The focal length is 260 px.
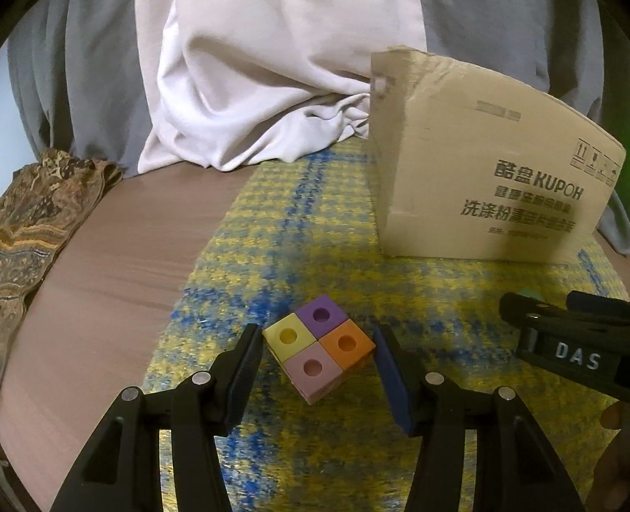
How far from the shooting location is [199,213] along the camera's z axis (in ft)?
0.88

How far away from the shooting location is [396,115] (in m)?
0.13

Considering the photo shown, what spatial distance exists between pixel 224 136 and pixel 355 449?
13.77 inches

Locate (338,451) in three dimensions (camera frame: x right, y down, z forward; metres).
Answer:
(0.012, 0.099, 0.102)

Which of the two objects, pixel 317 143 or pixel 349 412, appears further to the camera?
pixel 317 143

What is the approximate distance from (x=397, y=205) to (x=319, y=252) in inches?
2.95

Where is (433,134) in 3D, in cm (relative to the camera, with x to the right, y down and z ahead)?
(6.7, -7.0, 12.4)

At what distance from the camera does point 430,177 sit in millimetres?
144

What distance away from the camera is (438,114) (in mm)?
114

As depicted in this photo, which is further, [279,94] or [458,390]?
[279,94]

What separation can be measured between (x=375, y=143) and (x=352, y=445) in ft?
0.78

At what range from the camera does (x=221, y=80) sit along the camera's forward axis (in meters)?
0.27

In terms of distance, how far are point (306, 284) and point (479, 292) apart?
136mm

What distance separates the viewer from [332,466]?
0.317 ft

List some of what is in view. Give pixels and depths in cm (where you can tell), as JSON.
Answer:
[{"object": "yellow-blue rug", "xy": [321, 232], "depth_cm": 22.7}, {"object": "patterned fabric", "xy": [29, 232]}, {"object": "box", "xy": [487, 169], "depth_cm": 13.1}]

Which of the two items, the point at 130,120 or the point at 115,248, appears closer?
the point at 115,248

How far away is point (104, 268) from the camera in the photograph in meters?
0.22

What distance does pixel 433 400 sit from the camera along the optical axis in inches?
2.50
